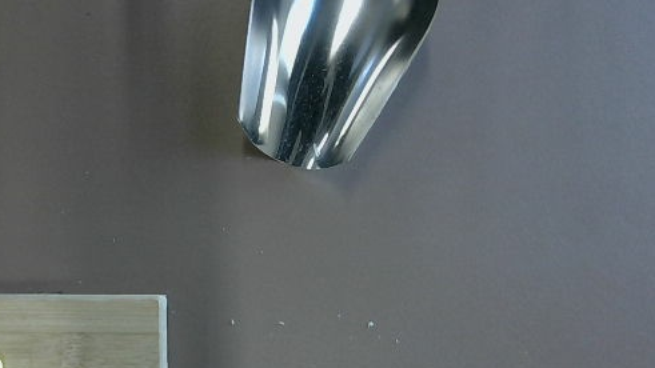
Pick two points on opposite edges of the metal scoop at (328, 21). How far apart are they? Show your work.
Actual span ≈ 9.2 cm
Opposite edges: (252, 5), (422, 41)
Span in the image = √((422 − 252)² + (41 − 5)²) = 174 px
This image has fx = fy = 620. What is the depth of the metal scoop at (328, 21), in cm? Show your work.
Depth = focal length × actual span ÷ span in the image = 620 × 9.2 ÷ 174 = 32.8 cm
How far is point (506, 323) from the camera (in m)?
0.353
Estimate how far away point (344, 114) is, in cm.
34.0
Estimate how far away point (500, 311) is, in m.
0.353
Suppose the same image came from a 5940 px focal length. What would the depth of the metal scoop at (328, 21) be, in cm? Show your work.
Depth = focal length × actual span ÷ span in the image = 5940 × 9.2 ÷ 174 = 314.1 cm
